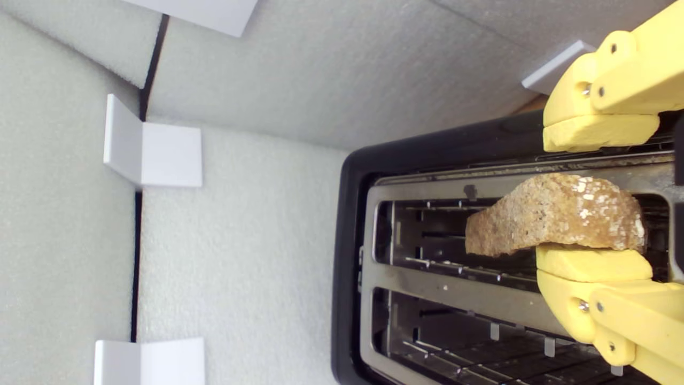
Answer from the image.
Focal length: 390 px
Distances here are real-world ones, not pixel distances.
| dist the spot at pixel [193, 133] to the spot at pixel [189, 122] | 1.8 centimetres |
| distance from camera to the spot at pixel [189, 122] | 46.3 centimetres |
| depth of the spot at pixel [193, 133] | 45.5 centimetres |
